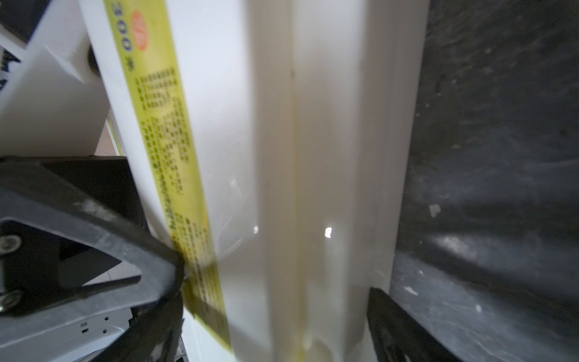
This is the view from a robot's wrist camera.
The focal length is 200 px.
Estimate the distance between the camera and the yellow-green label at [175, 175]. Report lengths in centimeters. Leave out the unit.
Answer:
6.9
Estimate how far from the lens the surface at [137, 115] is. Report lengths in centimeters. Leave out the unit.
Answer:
6.8
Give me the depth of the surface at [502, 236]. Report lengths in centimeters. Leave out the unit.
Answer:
8.0
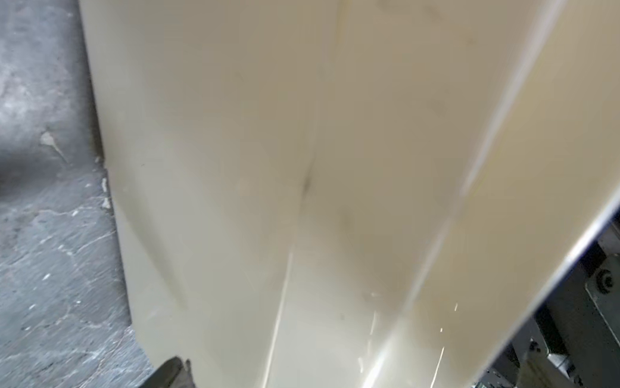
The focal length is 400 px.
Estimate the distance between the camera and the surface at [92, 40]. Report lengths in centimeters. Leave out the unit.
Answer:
8.7
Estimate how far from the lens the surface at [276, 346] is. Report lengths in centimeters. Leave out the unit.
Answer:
10.3
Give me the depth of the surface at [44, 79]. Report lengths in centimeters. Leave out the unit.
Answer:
9.0
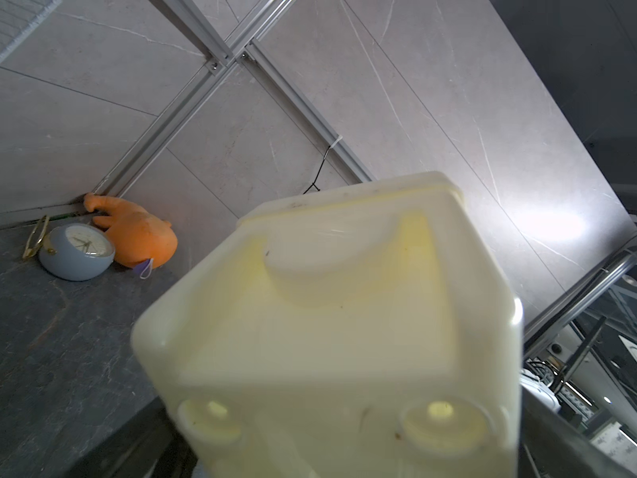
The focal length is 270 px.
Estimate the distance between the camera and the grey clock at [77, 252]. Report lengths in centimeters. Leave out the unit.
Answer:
45.5
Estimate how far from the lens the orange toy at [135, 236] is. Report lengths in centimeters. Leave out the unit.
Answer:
54.3
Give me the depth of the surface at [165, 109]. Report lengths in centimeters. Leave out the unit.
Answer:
60.2
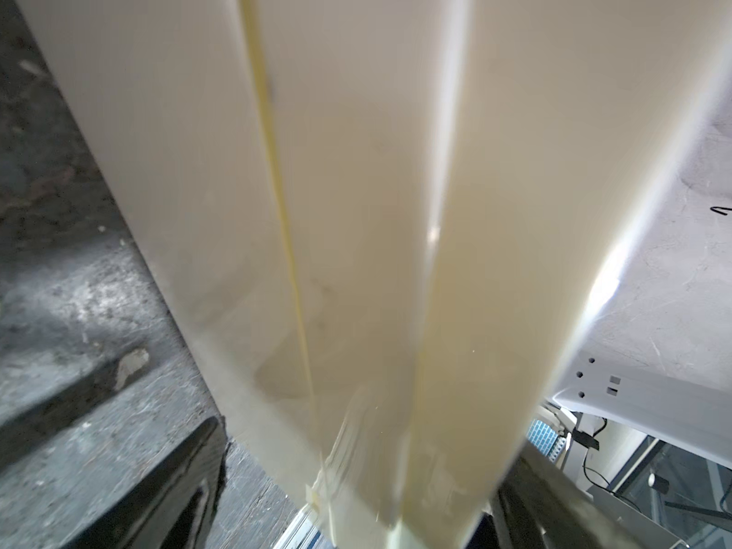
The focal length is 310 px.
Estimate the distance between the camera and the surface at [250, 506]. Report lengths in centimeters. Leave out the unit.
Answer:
17.4
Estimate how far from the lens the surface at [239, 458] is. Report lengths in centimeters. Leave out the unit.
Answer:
15.3
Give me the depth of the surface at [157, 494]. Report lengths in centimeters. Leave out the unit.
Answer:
6.9
